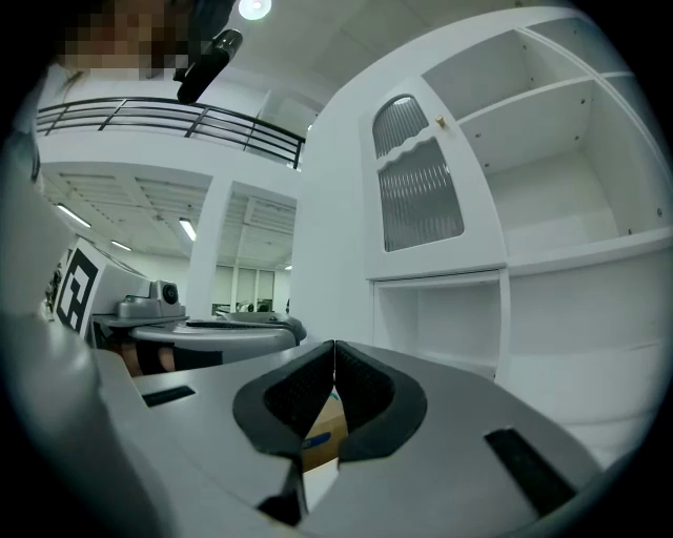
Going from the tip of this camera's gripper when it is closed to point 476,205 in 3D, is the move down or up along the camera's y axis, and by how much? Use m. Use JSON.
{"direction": "up", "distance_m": 0.152}

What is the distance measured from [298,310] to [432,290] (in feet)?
3.668

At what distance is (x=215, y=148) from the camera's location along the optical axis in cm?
122.8

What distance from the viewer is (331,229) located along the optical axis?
1029 mm

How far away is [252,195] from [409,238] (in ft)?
6.121

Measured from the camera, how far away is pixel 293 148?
2.049m

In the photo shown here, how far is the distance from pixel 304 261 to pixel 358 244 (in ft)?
2.185

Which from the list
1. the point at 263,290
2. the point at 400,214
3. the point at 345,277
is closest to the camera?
the point at 400,214

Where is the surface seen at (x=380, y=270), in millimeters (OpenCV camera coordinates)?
(99, 12, 357)

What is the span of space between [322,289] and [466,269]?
2.930 feet

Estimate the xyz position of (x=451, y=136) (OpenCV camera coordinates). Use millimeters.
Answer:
(233, -264, 226)

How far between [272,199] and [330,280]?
1.325 m

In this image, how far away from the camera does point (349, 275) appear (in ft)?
2.724

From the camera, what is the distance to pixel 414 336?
1.507 ft

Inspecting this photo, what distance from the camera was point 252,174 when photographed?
146.9 centimetres

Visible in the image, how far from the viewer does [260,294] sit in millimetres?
5047

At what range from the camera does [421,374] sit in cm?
6.1

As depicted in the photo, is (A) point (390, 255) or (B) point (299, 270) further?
(B) point (299, 270)

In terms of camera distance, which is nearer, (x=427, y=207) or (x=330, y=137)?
(x=427, y=207)

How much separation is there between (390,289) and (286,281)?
5392mm

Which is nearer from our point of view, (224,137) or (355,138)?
(355,138)

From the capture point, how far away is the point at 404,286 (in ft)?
1.065

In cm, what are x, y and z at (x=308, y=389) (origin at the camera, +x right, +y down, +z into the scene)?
(-1.6, 7.0, 7.6)

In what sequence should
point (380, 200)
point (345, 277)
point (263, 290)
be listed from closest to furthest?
point (380, 200) → point (345, 277) → point (263, 290)

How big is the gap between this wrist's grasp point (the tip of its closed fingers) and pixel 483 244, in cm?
26.2

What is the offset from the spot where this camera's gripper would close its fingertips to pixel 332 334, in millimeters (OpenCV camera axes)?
(-18, 354, 783)

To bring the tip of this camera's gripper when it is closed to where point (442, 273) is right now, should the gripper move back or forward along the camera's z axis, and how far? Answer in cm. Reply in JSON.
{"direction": "forward", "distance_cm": 14.9}
